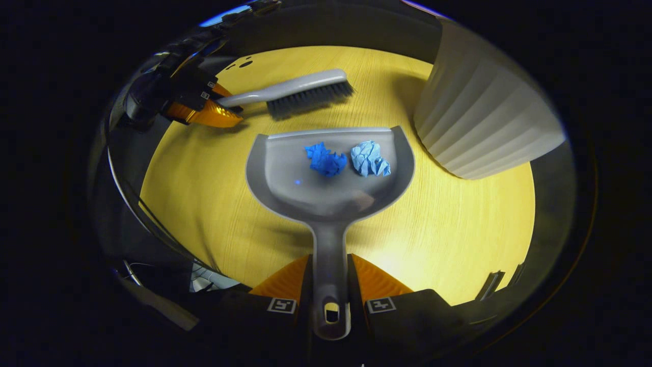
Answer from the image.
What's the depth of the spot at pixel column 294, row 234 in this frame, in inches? Roughly 7.6 inches.
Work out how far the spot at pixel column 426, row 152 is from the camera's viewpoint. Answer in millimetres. Roughly 204 millimetres.
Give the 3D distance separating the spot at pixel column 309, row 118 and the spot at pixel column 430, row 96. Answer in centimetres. Roughly 18.3 centimetres.
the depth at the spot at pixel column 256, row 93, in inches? Roughly 6.6 inches.
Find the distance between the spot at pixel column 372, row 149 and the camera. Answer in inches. Roughly 7.2 inches.
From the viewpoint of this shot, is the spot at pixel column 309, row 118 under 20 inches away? Yes.
